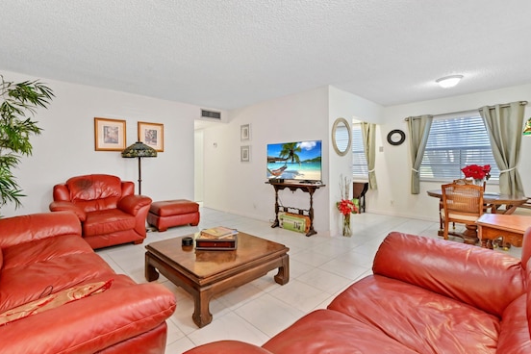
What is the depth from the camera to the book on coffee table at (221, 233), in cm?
242.8
